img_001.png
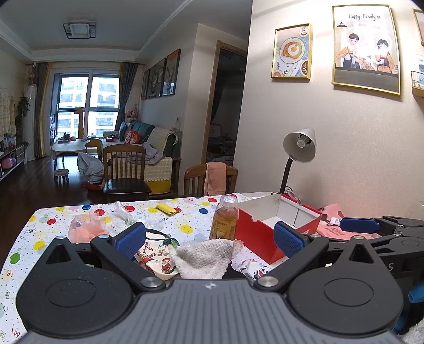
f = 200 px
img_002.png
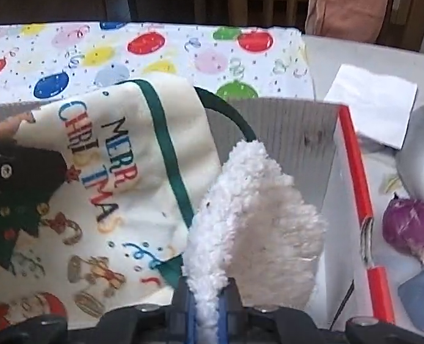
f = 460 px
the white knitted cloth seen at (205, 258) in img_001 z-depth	43 centimeters
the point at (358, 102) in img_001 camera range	69 centimeters
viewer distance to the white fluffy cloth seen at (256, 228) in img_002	15 centimeters
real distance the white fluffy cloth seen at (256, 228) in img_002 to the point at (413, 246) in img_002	20 centimeters
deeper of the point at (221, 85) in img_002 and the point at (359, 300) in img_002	the point at (221, 85) in img_002
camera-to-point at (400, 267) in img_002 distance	30 centimeters
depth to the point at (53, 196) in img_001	201 centimeters
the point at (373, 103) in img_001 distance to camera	63 centimeters
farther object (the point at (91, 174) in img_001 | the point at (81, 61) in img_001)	the point at (81, 61) in img_001
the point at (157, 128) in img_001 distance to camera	263 centimeters
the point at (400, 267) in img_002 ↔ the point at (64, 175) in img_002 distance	24 centimeters
